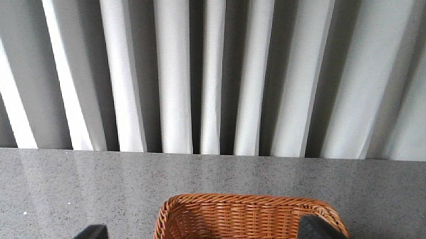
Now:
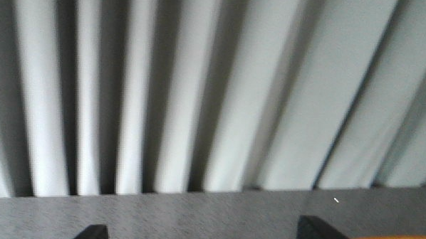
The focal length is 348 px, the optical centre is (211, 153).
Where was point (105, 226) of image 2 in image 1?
on the gripper
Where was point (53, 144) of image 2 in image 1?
[184, 100]
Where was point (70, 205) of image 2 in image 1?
[195, 161]
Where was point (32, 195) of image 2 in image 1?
[162, 152]
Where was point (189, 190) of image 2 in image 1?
[307, 157]
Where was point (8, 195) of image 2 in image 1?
[143, 150]
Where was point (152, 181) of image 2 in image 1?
[270, 147]
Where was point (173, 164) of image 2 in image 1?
[295, 125]
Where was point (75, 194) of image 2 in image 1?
[199, 153]
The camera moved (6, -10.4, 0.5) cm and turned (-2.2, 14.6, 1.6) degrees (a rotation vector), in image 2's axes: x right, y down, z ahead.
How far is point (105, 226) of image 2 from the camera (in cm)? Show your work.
Match in image 1: it moves with the camera, so can't triangulate
Depth by eye: about 10.4 cm
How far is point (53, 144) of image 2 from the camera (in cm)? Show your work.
Match in image 1: (184, 100)
Lens distortion: small
Corrected for the turn = (184, 100) rotated by (2.2, -14.6, -1.6) degrees = (89, 85)
Shift in y = 85 - 144 = -59 px
Pixels from centre = 85 - 153 = -68 px
Depth = (focal length * move down - pixels from centre * move ahead) / shift = (348 * (-10.4) - (-68) * 0.5) / (-59) = (-3619.2 - (-34)) / (-59) = -3585.2 / (-59) = 60.8 cm
